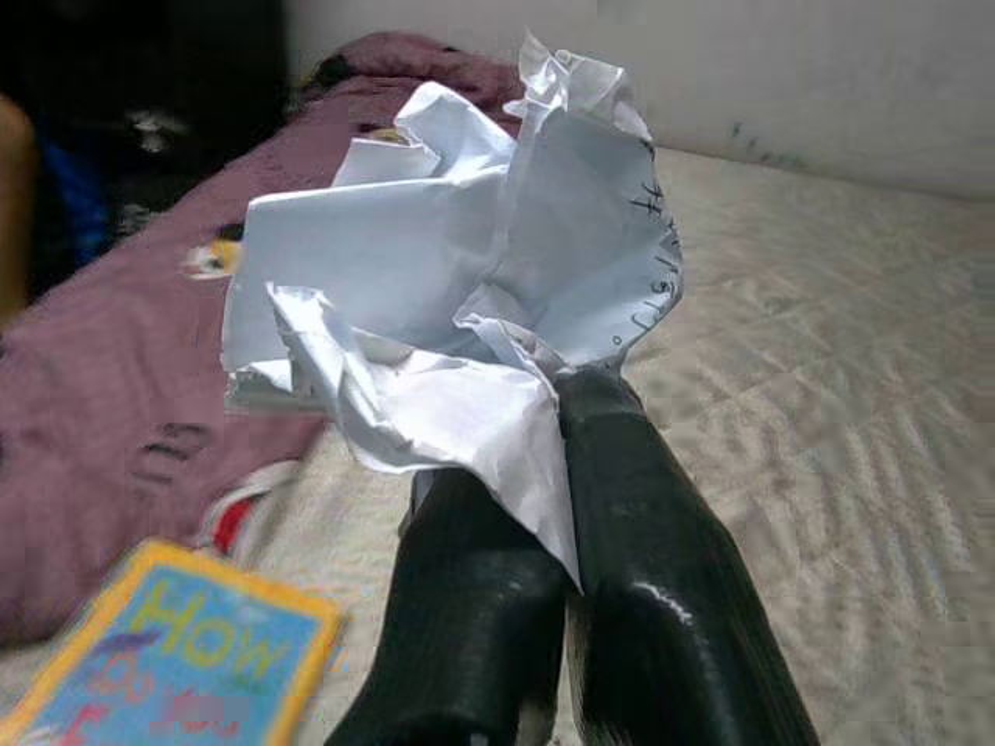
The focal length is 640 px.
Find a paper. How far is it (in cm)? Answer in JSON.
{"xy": [412, 299], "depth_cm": 10.3}
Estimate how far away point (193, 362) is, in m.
0.65
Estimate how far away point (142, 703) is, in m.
0.40
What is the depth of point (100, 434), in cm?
55.4
